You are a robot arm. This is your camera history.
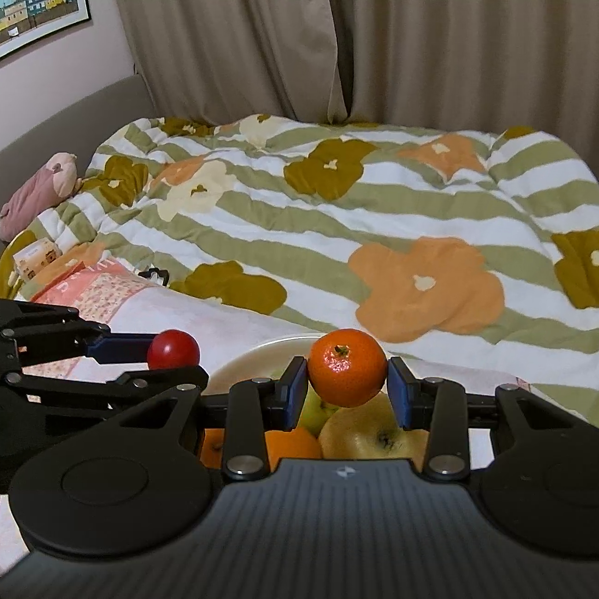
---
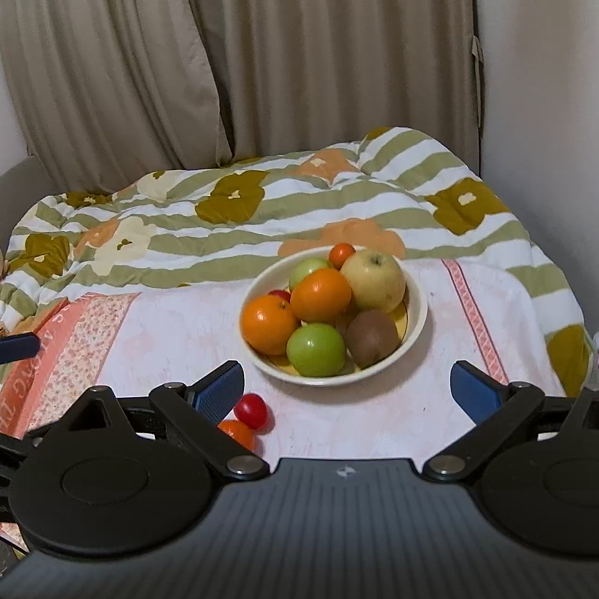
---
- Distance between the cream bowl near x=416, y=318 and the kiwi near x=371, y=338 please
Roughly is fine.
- 60 millimeters.
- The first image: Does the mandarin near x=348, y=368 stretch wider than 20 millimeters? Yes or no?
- Yes.
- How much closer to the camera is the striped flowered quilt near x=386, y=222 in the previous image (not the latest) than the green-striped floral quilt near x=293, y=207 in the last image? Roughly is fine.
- 198 millimeters.
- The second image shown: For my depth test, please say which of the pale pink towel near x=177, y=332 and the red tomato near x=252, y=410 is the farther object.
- The pale pink towel.
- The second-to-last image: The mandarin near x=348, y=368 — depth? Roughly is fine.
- 130 millimeters.
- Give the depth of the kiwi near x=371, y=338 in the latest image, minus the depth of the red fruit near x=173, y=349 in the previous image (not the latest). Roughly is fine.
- 125 millimeters.
